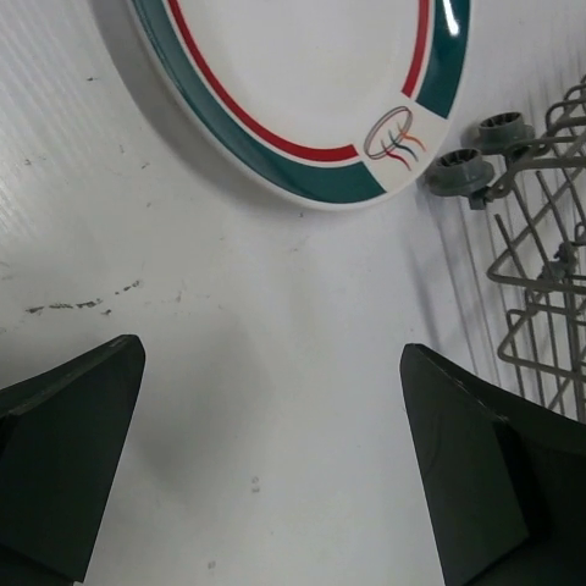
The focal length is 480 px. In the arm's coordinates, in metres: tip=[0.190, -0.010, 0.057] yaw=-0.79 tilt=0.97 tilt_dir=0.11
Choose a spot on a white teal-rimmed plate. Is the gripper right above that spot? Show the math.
White teal-rimmed plate: pixel (300, 73)
Going straight down, the gripper lands at: (177, 319)
Gap right in the picture ≈ 0.065 m
Gap up in the picture ≈ 0.103 m
Picture right, in the arm's axes = (cos(yaw), sin(yaw)) = (cos(-0.79), sin(-0.79)) = (0.704, -0.710)
Picture up, in the arm's axes = (-sin(yaw), cos(yaw)) = (0.710, 0.704)
Move = gap right · picture right + gap up · picture up = 0.065 · (0.704, -0.710) + 0.103 · (0.710, 0.704) = (0.119, 0.026) m
New position = tip + move = (0.190, -0.010) + (0.119, 0.026) = (0.309, 0.016) m
Distance to move = √(0.119² + 0.026²) = 0.122 m
Lined up (within 0.02 m)? 0.122 ≥ 0.02, so no
